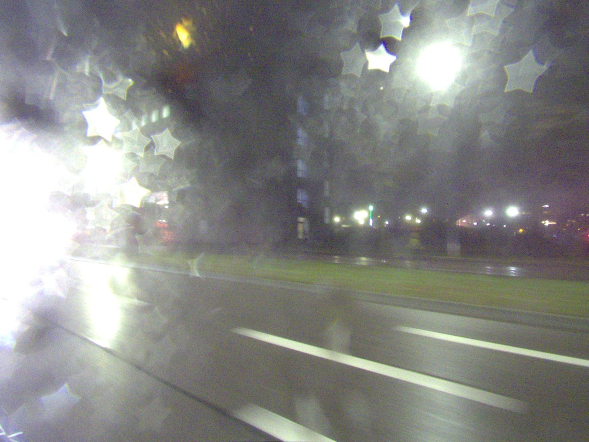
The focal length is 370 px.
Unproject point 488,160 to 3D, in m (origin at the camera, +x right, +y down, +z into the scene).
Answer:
(10.55, -3.20, 20.63)

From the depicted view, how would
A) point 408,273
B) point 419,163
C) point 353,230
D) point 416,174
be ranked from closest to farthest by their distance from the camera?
point 408,273 → point 416,174 → point 419,163 → point 353,230

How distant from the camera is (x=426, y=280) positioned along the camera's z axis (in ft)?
29.6

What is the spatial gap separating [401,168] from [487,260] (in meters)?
7.17

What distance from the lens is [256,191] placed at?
42.4 m

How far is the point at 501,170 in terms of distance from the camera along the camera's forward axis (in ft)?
68.3

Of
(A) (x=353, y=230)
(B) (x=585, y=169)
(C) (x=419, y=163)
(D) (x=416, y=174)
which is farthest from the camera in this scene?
(A) (x=353, y=230)

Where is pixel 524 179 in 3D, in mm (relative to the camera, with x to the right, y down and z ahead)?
(12393, -2151, 20499)

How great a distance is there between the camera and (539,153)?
1959 centimetres

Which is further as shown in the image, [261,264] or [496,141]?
[496,141]

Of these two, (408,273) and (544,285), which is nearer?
(544,285)

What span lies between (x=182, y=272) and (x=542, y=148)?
1862cm

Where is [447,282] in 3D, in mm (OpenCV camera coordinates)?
(3506, 1374, 8681)

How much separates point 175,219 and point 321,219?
2059cm

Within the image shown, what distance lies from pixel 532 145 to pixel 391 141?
7386 mm

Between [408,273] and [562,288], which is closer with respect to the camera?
[562,288]

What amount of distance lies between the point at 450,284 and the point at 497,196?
1476cm

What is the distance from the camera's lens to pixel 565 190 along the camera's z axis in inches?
755

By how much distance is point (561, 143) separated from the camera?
17.7 m

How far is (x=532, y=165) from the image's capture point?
63.5 feet

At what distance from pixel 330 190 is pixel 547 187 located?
36.1 metres

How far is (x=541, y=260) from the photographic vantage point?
19.9 meters

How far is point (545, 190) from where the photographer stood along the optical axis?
65.5 feet
